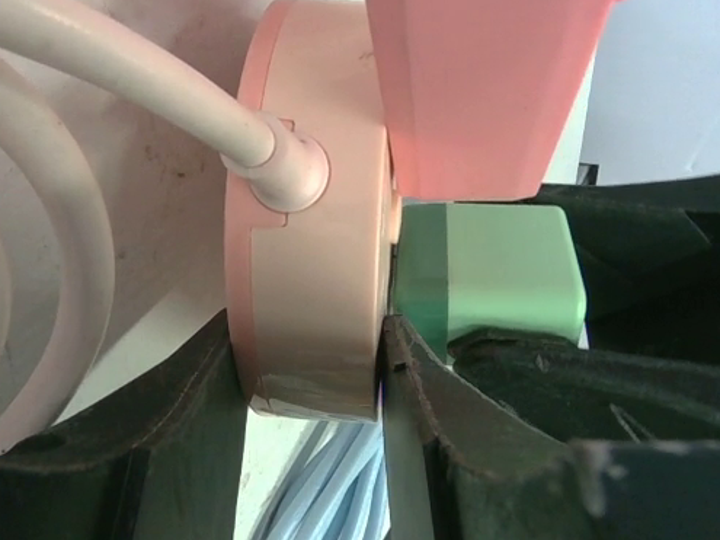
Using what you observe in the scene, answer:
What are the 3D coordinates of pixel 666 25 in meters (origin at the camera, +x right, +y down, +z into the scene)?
(0.292, -0.233, 0.599)

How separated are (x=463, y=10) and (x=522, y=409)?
0.103 m

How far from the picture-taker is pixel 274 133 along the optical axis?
0.316ft

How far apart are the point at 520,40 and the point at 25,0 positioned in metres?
0.059

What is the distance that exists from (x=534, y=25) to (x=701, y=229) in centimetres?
12.9

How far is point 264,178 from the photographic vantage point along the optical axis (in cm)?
9.8

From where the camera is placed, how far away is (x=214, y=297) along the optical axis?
0.580 feet

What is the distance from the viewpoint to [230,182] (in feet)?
0.353

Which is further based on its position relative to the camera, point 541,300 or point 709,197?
point 709,197

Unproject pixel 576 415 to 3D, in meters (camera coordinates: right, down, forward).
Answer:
(0.051, 0.034, 0.151)

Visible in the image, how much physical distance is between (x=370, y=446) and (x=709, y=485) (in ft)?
0.742

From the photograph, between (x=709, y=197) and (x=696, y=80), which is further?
(x=696, y=80)

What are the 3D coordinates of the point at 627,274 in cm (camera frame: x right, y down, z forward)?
(8.3, 0.1, 19.9)

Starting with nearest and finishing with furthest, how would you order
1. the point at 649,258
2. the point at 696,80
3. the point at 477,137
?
1. the point at 477,137
2. the point at 649,258
3. the point at 696,80

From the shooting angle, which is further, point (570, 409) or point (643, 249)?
point (643, 249)

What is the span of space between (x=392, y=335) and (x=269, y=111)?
49 mm

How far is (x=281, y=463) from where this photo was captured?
0.239m

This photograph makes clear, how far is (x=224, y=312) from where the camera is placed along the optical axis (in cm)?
13.8

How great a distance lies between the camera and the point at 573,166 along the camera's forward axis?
2.026ft

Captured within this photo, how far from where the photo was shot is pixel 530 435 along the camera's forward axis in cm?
8.0

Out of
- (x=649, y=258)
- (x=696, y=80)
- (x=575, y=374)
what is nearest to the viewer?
(x=575, y=374)

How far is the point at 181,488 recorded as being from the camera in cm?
7.8

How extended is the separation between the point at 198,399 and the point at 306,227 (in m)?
0.035
